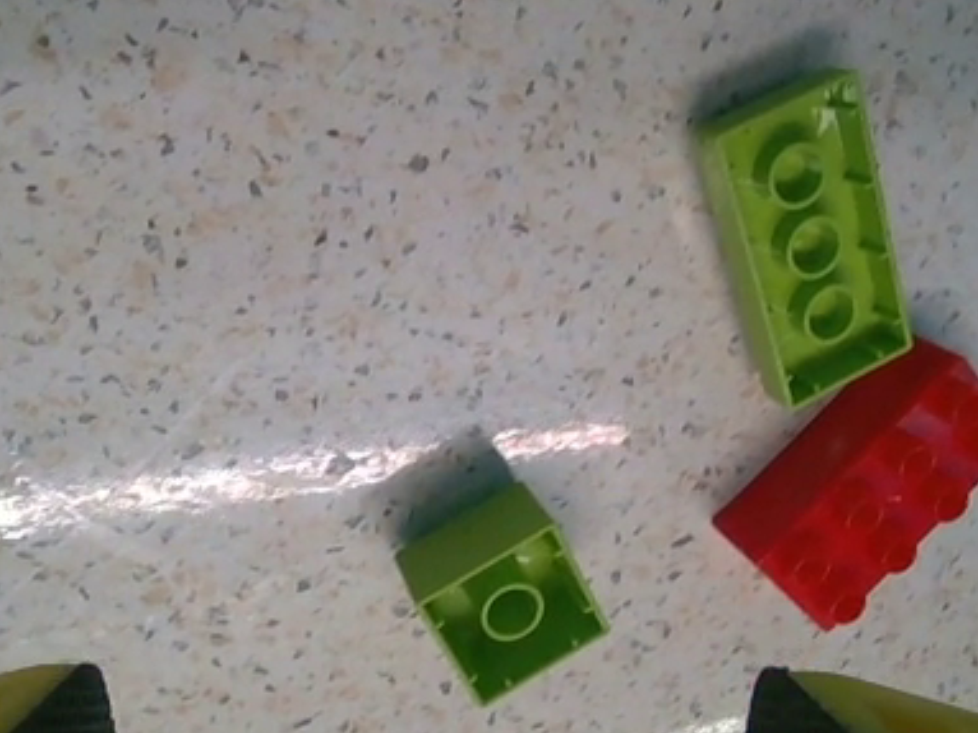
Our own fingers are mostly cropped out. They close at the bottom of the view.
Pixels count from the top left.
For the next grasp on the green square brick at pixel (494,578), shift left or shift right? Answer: Right.
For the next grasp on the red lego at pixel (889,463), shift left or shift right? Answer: Right.
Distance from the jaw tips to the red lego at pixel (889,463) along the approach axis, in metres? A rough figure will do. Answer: Around 0.12 m.
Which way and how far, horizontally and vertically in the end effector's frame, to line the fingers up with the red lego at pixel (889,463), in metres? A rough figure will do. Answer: 0.10 m right, 0.05 m down.
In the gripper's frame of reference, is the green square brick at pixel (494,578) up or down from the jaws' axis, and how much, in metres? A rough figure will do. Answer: 0.06 m down.
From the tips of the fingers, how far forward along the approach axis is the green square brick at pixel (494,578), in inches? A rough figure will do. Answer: Around 4 in.
